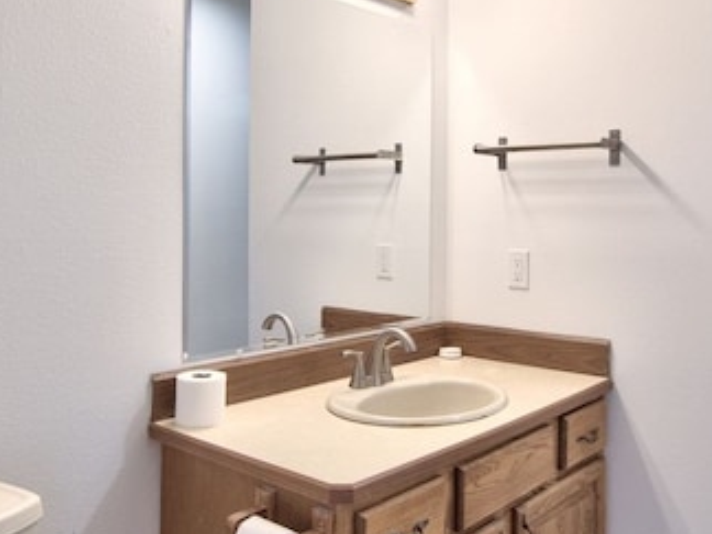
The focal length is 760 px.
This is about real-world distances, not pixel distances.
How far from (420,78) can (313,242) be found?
2.16ft

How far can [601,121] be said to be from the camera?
206cm

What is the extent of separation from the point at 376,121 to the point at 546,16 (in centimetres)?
59

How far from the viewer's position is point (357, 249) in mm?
2179

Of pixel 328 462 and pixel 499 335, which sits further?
pixel 499 335

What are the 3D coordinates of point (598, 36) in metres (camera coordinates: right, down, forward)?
(0.68, -0.65, 2.04)

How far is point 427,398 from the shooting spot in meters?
1.99

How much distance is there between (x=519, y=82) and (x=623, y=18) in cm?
35

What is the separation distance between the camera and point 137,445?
5.47 ft

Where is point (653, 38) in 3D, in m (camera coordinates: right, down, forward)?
(0.80, -0.61, 1.94)

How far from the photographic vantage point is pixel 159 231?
168 cm

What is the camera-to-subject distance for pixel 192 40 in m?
1.71

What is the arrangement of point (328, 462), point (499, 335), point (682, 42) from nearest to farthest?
point (328, 462)
point (682, 42)
point (499, 335)

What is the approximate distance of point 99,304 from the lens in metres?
1.59

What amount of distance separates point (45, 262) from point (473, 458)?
0.94m

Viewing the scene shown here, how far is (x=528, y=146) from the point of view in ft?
7.16

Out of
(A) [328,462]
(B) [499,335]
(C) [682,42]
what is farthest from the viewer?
(B) [499,335]

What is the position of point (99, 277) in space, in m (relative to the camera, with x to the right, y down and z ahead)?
(-0.52, 0.02, 1.59)

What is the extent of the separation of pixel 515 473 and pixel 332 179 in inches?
35.7

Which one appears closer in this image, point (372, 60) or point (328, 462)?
point (328, 462)

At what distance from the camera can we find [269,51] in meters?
1.88

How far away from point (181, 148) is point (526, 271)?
108 cm
